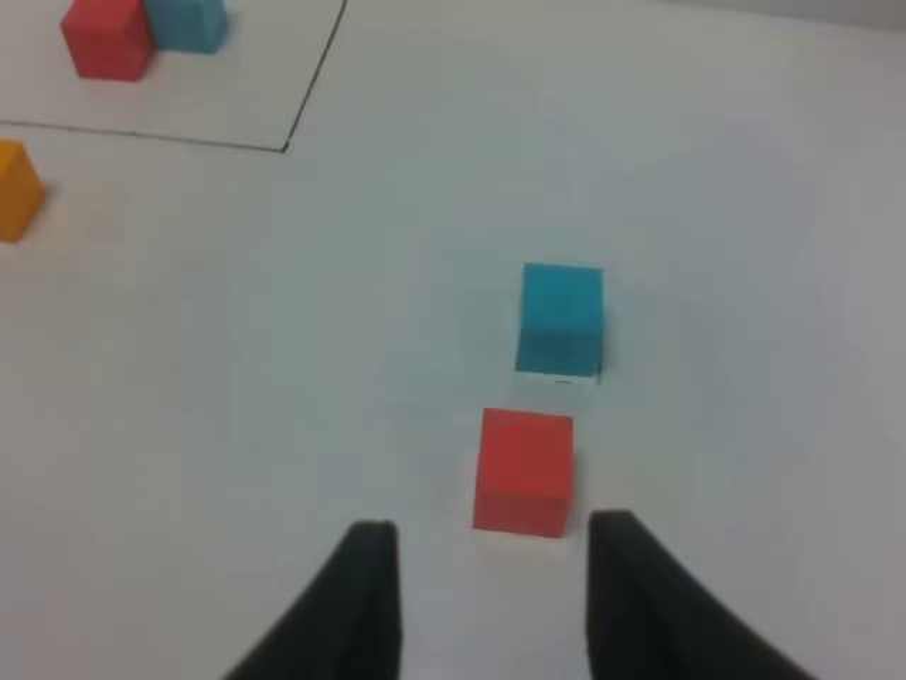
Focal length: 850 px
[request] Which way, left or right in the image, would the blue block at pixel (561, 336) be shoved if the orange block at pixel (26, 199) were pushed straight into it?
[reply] right
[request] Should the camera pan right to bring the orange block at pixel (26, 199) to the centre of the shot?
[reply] no
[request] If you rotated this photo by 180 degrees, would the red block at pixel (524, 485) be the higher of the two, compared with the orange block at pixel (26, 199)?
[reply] yes
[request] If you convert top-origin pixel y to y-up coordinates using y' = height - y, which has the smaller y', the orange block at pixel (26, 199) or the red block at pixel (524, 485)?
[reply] the red block
